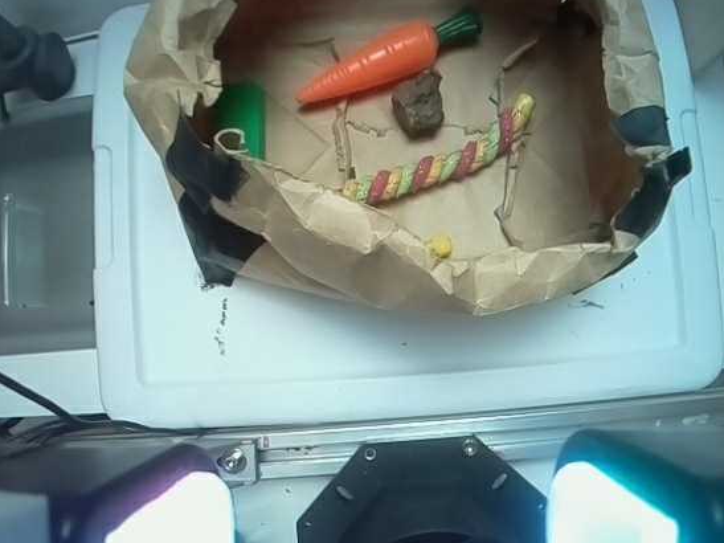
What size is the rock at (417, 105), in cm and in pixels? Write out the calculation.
True size ≈ 3.6 cm
Edges: (416, 78), (420, 135)
Size in pixels = √((420 − 416)² + (135 − 78)²) = 57 px
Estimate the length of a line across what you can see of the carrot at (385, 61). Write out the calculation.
True size ≈ 13.0 cm
Edges: (303, 102), (478, 15)
Size in pixels = √((478 − 303)² + (102 − 15)²) = 195 px
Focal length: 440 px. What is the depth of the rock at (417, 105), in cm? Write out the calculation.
Distance = focal length × true size / size in pixels = 440 × 3.6 / 57 = 27.8 cm
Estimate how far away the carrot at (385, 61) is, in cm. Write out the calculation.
Distance = focal length × true size / size in pixels = 440 × 13.0 / 195 = 29.3 cm
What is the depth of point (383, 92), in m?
0.289
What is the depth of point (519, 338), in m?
0.316
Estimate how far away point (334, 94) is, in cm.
28.2
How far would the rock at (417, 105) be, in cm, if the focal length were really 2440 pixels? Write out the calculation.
Distance = focal length × true size / size in pixels = 2440 × 3.6 / 57 = 154.1 cm
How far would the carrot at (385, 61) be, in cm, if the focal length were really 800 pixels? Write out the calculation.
Distance = focal length × true size / size in pixels = 800 × 13.0 / 195 = 53.3 cm
